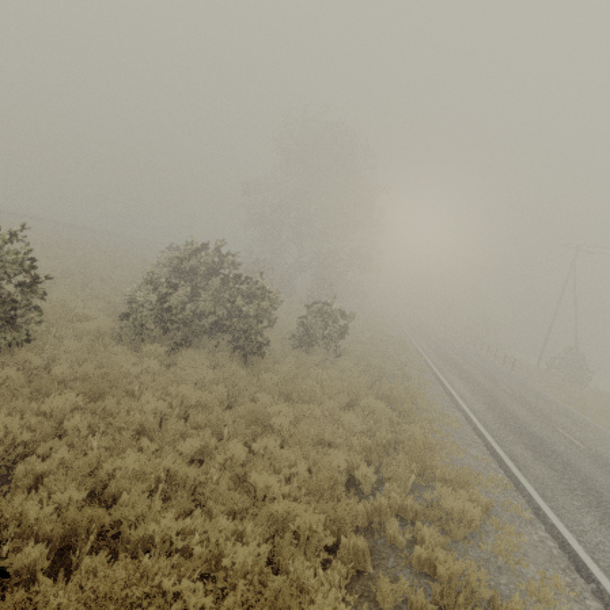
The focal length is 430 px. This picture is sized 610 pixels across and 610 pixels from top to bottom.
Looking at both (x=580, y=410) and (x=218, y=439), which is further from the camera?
(x=580, y=410)

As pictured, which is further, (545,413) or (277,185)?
(277,185)

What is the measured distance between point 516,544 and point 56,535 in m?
6.99

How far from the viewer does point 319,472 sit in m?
7.63

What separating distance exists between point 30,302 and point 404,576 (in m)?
8.61

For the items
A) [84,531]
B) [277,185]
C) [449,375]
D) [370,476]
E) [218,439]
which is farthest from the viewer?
[277,185]

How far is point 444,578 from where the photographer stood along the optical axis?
5492mm

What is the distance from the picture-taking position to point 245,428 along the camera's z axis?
30.0 ft

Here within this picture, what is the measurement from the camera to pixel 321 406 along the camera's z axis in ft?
38.0

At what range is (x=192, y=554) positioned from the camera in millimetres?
5591

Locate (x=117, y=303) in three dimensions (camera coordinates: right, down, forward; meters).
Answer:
(-7.12, -0.12, 17.16)

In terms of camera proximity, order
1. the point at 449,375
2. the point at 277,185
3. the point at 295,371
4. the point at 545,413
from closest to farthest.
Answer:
1. the point at 295,371
2. the point at 545,413
3. the point at 449,375
4. the point at 277,185

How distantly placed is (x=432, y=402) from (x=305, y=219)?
30.4 metres

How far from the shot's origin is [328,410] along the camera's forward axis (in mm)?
11128

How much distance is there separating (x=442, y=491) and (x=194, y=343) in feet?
31.5

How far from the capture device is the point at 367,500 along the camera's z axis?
26.3 ft

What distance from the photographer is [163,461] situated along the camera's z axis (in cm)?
697

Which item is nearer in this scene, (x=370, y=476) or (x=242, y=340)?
(x=370, y=476)

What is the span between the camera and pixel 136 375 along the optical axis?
10609 mm

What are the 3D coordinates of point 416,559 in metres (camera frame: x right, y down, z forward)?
(1.56, 3.48, 6.26)
